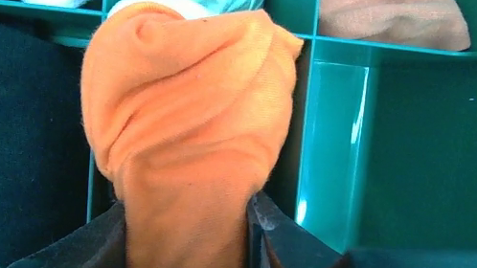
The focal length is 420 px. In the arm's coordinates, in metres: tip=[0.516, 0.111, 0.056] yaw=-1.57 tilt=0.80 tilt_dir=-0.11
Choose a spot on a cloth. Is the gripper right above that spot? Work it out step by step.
Cloth: pixel (384, 5)
Going straight down, the gripper lands at: (198, 190)
Offset right in the picture ≈ 0.058 m
Offset up in the picture ≈ 0.062 m
Picture right, in the arm's axes = (cos(yaw), sin(yaw)) = (cos(-1.57), sin(-1.57)) = (0.001, -1.000)
Picture up, in the arm's axes = (-sin(yaw), cos(yaw)) = (1.000, 0.001)
Move = offset right × picture right + offset up × picture up = 0.058 × (0.001, -1.000) + 0.062 × (1.000, 0.001) = (0.062, -0.058) m
Goal = tip + move = (0.516, 0.111) + (0.062, -0.058) = (0.578, 0.053) m
Distance to move = √(0.062² + (-0.058)²) = 0.085 m
Lined up (within 0.02 m)? 0.085 ≥ 0.02, so no
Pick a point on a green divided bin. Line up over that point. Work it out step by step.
Green divided bin: pixel (406, 166)
Going straight down, the gripper lands at: (198, 190)
Offset right in the picture ≈ 0.084 m
Offset up in the picture ≈ 0.006 m
Picture right, in the arm's axes = (cos(yaw), sin(yaw)) = (cos(-1.57), sin(-1.57)) = (0.001, -1.000)
Picture up, in the arm's axes = (-sin(yaw), cos(yaw)) = (1.000, 0.001)
Move = offset right × picture right + offset up × picture up = 0.084 × (0.001, -1.000) + 0.006 × (1.000, 0.001) = (0.006, -0.084) m
Goal = tip + move = (0.516, 0.111) + (0.006, -0.084) = (0.522, 0.027) m
Distance to move = √(0.006² + (-0.084)²) = 0.084 m
Lined up before the move (within 0.02 m)? 0.084 ≥ 0.02, so no
